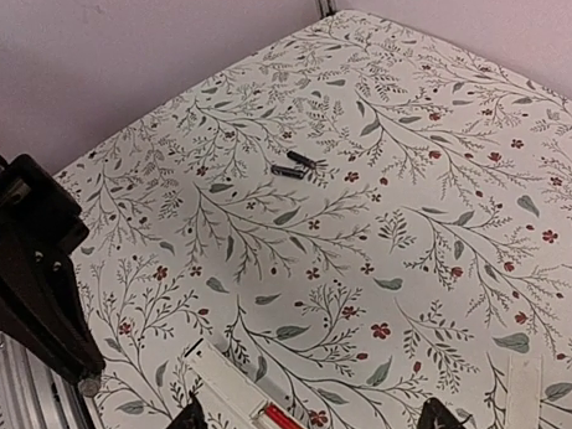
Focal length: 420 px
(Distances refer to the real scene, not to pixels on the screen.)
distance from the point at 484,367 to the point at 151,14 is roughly 73 cm
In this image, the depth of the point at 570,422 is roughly 26 cm.
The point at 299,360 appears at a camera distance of 37 cm.
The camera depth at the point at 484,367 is 31 cm.
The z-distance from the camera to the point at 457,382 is 31 cm.
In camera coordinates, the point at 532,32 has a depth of 49 cm.
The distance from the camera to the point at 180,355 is 40 cm.
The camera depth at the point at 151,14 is 67 cm.
